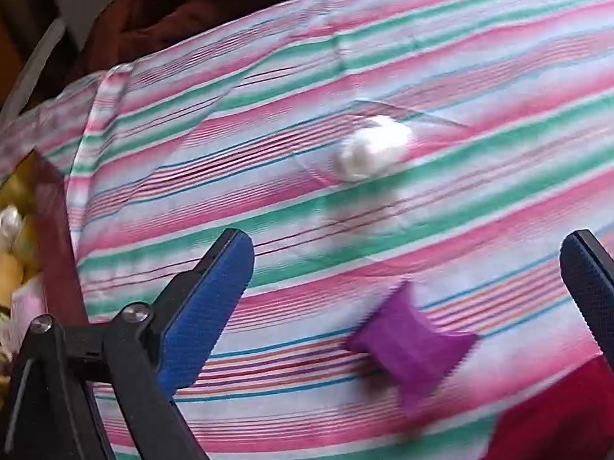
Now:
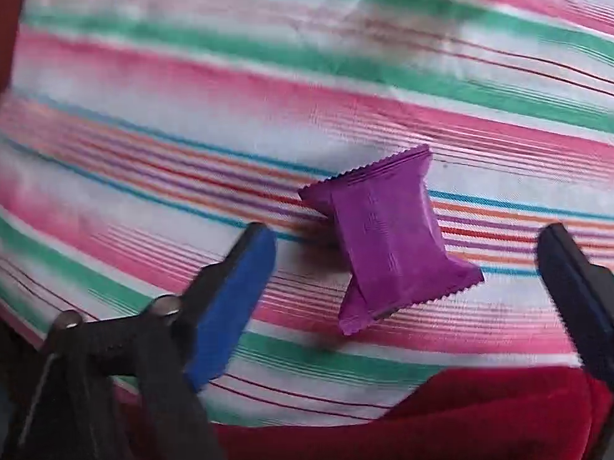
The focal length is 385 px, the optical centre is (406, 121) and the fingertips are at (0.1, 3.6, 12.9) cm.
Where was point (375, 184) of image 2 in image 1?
[384, 319]
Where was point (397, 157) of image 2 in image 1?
[391, 296]
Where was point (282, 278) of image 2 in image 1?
[358, 405]
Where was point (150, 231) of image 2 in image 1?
[257, 416]
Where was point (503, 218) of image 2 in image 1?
[485, 295]
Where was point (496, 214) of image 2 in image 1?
[479, 295]
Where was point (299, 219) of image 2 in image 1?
[351, 364]
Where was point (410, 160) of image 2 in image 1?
[401, 294]
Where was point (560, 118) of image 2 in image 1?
[493, 209]
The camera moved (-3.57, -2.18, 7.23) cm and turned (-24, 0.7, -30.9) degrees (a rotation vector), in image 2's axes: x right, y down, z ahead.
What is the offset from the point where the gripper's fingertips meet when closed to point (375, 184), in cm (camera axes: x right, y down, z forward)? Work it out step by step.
Same point in image 1: (384, 319)
Lens distortion: too large to triangulate
Depth ≈ 14.0 cm
Right of the camera = (x - centre x) * depth / focal length = (375 - 406) * 14.0 / 385 = -1.1 cm
Down from the camera = (y - centre y) * depth / focal length = (184 - 121) * 14.0 / 385 = 2.3 cm
Offset = (right, down, depth) - fingertips = (-1.1, 2.3, 14.0) - (0.1, 3.6, 12.9) = (-1.2, -1.3, 1.1) cm
Between the fingers? maybe
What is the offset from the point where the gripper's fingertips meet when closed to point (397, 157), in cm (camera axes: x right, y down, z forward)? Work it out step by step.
Same point in image 1: (391, 296)
Lens distortion: too large to triangulate
Depth ≈ 14.9 cm
Right of the camera = (x - centre x) * depth / focal length = (397 - 406) * 14.9 / 385 = -0.3 cm
Down from the camera = (y - centre y) * depth / focal length = (157 - 121) * 14.9 / 385 = 1.4 cm
Offset = (right, down, depth) - fingertips = (-0.3, 1.4, 14.9) - (0.1, 3.6, 12.9) = (-0.4, -2.2, 2.0) cm
Between the fingers? no
